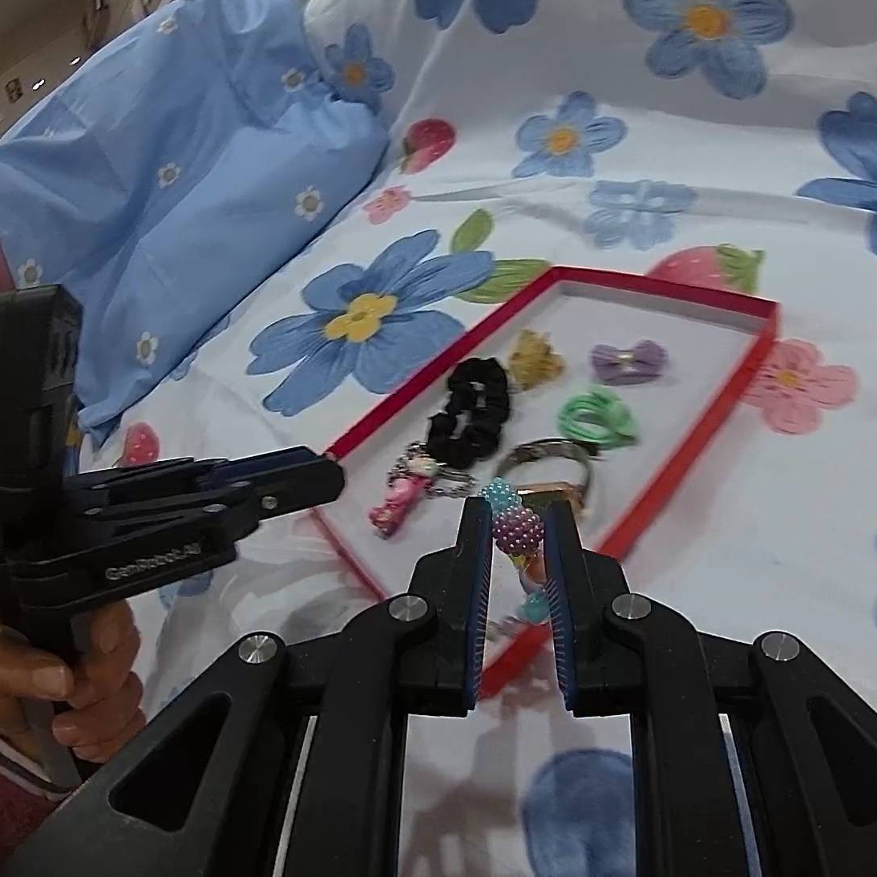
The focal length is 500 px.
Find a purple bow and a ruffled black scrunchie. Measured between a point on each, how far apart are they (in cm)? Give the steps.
Purple bow: at (637, 365), depth ≈ 31.7 cm
Ruffled black scrunchie: at (463, 434), depth ≈ 32.0 cm
Offset across the image ≈ 12.2 cm
Depth offset = 32.0 − 31.7 = 0.3 cm
Distance = √(offset across the image² + depth offset²) = √(12.2² + 0.3²) = 12.2 cm
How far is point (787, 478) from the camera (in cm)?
22.9
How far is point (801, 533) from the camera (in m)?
0.204
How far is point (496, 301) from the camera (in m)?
0.449
